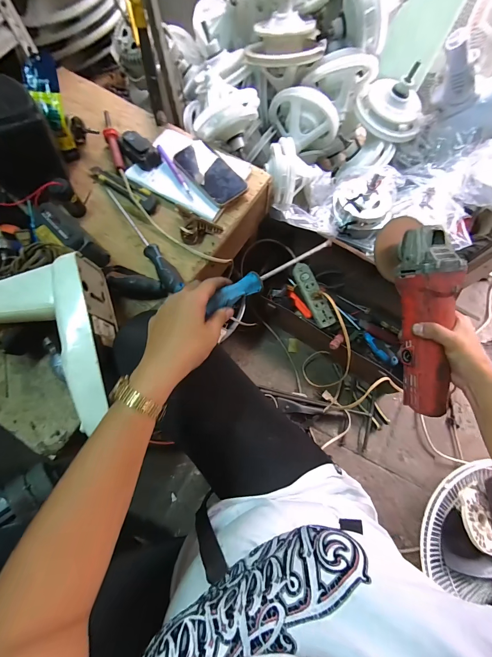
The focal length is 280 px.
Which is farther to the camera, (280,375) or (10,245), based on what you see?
(280,375)

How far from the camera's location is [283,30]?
1.885ft

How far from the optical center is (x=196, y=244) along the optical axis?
0.54 metres

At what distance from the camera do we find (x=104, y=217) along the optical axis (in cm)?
56.0

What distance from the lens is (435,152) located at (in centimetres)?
66.1

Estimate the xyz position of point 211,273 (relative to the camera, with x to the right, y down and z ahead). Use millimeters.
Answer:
(-70, -111, 575)

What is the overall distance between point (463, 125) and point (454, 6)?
0.34 m

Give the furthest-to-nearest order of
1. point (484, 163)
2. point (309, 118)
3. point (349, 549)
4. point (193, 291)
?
1. point (309, 118)
2. point (484, 163)
3. point (193, 291)
4. point (349, 549)

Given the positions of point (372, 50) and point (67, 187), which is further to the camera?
point (372, 50)

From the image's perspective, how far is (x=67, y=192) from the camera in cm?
50.9

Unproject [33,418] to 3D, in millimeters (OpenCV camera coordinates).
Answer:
(-333, 141, 447)

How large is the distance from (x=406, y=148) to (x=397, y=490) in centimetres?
83.4

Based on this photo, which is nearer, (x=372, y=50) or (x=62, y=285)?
(x=62, y=285)

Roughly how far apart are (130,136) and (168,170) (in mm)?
103

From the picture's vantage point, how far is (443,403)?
399 millimetres

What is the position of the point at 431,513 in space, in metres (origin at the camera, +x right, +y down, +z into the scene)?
(0.418, 0.416, 0.641)

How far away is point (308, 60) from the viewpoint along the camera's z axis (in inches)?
23.56

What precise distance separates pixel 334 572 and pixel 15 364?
0.53 metres

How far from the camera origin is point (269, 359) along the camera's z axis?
0.81 m

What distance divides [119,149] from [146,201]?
0.14 m

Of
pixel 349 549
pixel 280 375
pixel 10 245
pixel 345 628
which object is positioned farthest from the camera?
pixel 280 375

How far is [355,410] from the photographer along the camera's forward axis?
0.74 m

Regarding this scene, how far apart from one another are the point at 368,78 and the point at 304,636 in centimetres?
92.1
